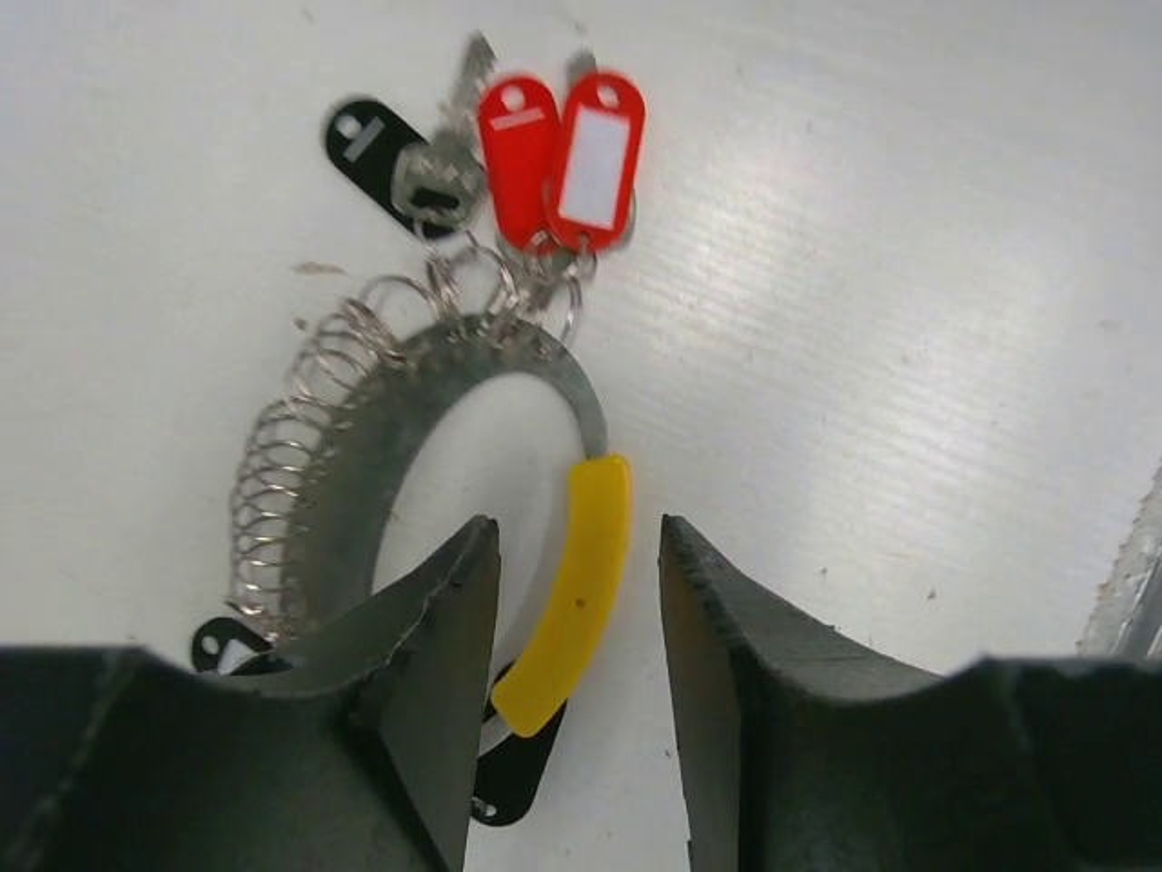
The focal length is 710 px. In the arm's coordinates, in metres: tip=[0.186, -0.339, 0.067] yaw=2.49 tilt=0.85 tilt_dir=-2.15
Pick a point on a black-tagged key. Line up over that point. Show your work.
Black-tagged key: pixel (373, 142)
Where the gripper would land: (599, 505)
Offset right in the image ≈ -0.063 m
Offset up in the image ≈ 0.100 m
Image right, in the arm's axes = (cos(yaw), sin(yaw)) = (cos(2.49), sin(2.49)) = (-0.795, 0.606)
Image up, in the arm's axes = (-sin(yaw), cos(yaw)) = (-0.606, -0.795)
Move = offset right × image right + offset up × image up = -0.063 × (-0.795, 0.606) + 0.100 × (-0.606, -0.795) = (-0.011, -0.118) m
New position = tip + move = (0.186, -0.339) + (-0.011, -0.118) = (0.175, -0.457) m
Length of the move = √((-0.011)² + (-0.118)²) = 0.119 m
Lined up before the move (within 0.02 m)? 0.119 ≥ 0.02, so no
